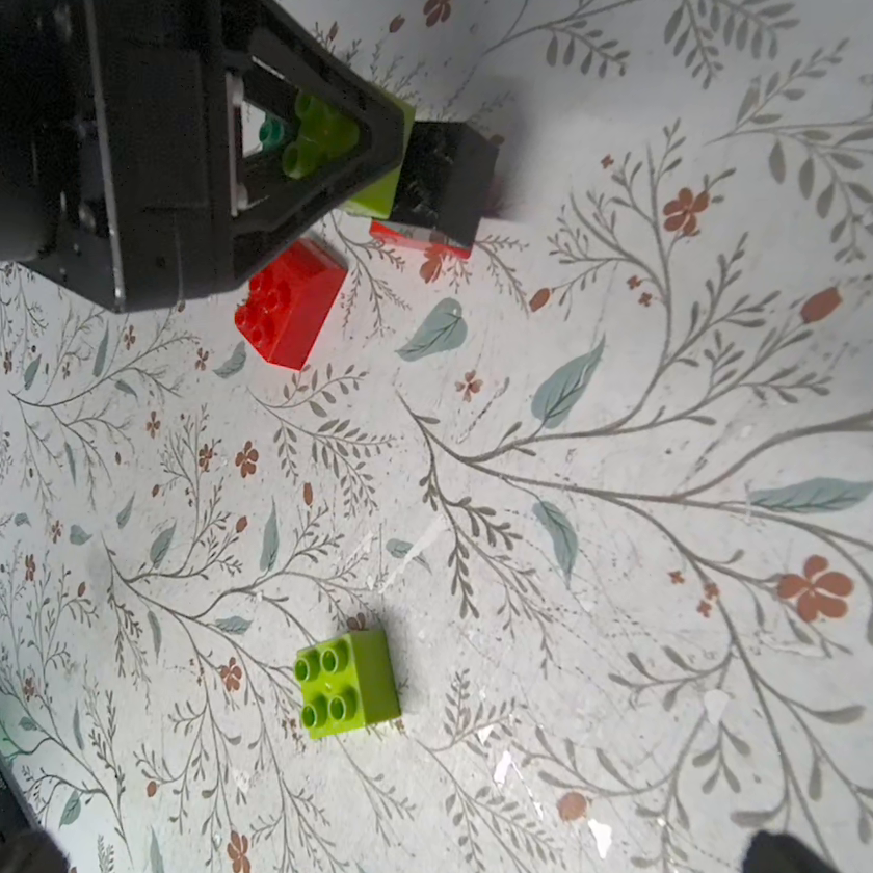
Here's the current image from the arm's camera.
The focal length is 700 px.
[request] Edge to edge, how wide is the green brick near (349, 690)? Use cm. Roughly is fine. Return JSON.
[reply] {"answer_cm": 4}
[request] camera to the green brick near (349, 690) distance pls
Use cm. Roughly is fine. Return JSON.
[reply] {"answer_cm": 26}
